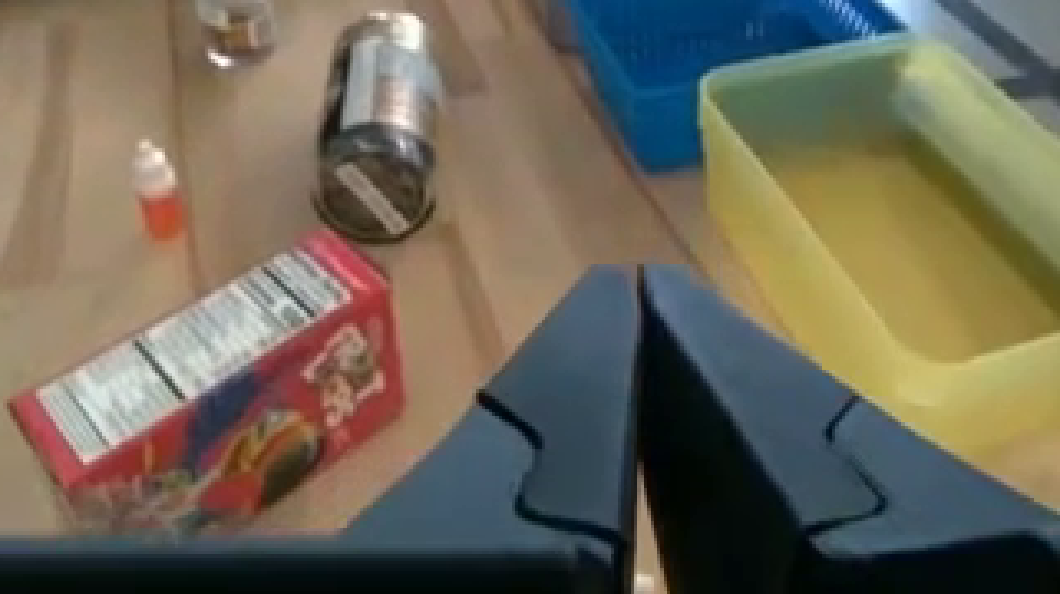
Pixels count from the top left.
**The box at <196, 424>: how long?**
118 mm or so.

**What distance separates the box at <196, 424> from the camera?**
It's roughly 338 mm from the lens.

